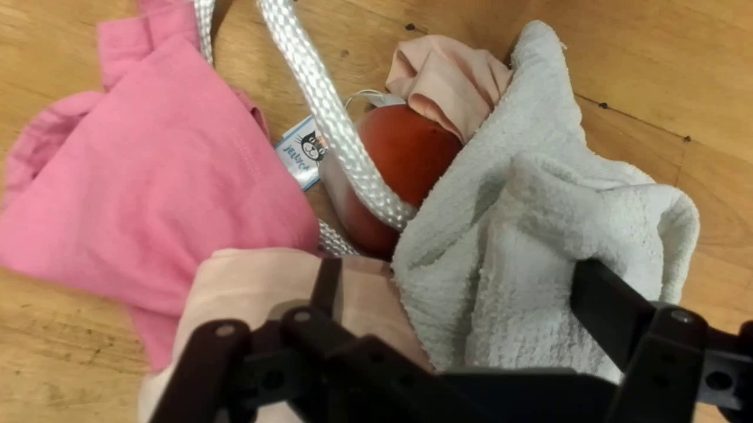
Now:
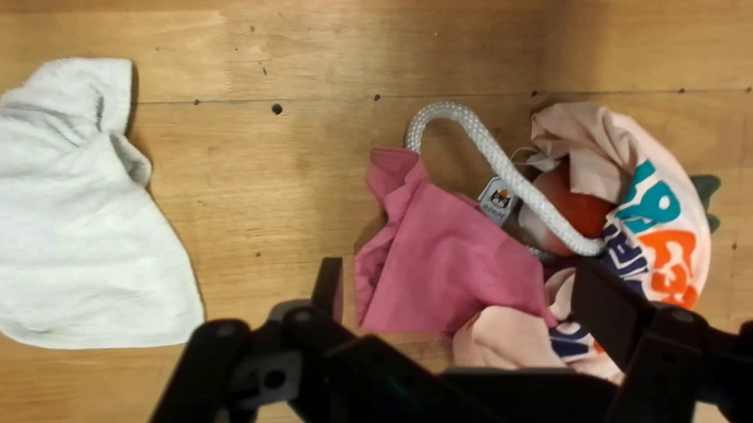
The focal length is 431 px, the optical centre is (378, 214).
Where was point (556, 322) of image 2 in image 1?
hidden
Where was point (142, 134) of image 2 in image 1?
out of view
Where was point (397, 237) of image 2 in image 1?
[99, 106]
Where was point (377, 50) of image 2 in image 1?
out of view
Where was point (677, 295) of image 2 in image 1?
hidden
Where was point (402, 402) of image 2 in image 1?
on the gripper
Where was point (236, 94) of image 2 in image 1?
out of view
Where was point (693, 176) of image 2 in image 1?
hidden
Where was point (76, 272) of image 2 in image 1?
out of view
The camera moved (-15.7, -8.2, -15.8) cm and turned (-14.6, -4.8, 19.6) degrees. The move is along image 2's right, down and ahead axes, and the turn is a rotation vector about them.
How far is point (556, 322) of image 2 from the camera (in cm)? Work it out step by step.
Same point in image 1: hidden, so can't triangulate
Estimated depth: about 34.9 cm
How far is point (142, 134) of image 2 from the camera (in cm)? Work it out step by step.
Same point in image 1: out of view, so can't triangulate
Estimated depth: about 38.0 cm
